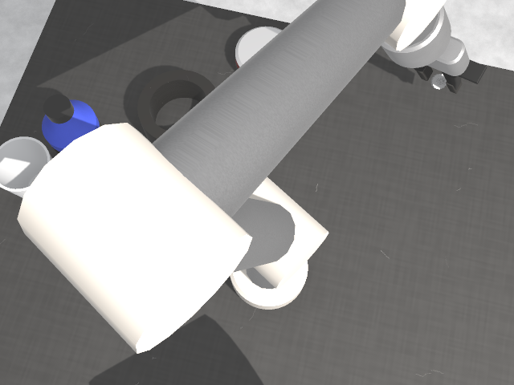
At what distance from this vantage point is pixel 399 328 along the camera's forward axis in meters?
0.70

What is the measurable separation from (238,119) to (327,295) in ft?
1.51

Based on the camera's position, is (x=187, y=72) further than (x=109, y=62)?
No

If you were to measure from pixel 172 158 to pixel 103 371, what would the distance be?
0.49 meters

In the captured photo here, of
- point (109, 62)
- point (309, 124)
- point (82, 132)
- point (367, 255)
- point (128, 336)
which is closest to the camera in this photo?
point (128, 336)

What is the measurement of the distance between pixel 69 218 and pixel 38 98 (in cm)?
62.0

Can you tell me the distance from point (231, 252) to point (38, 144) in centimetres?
50.8

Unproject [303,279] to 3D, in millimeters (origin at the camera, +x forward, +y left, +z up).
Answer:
(682, -56, -103)

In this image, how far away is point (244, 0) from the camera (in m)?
1.67

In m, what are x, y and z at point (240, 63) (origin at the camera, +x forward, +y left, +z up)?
(0.778, 0.022, 0.175)

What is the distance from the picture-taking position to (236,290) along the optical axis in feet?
2.25

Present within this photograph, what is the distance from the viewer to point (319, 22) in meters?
0.36

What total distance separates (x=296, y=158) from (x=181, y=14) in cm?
28.1

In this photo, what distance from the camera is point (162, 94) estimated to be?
2.523 feet

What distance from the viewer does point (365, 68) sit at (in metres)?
0.81

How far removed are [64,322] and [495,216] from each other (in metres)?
0.56

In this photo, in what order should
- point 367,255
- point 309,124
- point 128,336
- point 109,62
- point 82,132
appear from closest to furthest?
point 128,336 → point 309,124 → point 82,132 → point 367,255 → point 109,62

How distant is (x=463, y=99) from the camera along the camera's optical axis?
0.80 metres

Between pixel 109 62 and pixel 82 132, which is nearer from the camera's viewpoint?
pixel 82 132

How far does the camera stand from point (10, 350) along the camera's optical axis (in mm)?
686

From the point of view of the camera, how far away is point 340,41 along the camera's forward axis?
357 mm

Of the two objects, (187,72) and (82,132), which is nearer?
(82,132)

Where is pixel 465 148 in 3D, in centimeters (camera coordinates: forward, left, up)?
(77.4, -28.1, 5.9)
